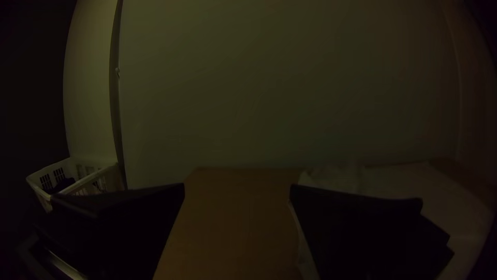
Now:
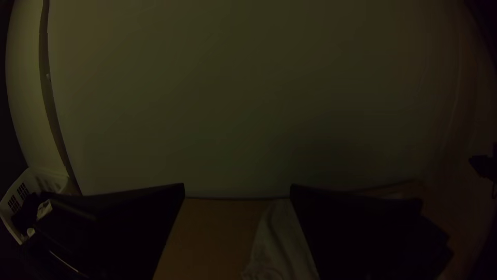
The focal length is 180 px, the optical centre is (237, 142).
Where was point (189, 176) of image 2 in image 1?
[237, 139]
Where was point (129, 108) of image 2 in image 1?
[194, 80]
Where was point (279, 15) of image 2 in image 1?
[294, 18]
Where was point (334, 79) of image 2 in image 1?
[340, 56]
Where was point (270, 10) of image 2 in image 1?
[288, 15]
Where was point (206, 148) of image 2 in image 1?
[253, 110]
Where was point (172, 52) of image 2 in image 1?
[229, 42]
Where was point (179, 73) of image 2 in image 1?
[234, 55]
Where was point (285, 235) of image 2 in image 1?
[324, 179]
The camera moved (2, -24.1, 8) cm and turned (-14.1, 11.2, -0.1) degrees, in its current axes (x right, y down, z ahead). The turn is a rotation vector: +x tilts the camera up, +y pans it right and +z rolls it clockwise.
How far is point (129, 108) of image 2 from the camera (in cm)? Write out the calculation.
In image 1: (194, 80)
Lens distortion: too large to triangulate
Depth ≈ 36.3 cm
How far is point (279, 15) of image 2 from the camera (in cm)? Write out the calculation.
In image 1: (294, 18)
Lens distortion: too large to triangulate
Depth ≈ 28.8 cm
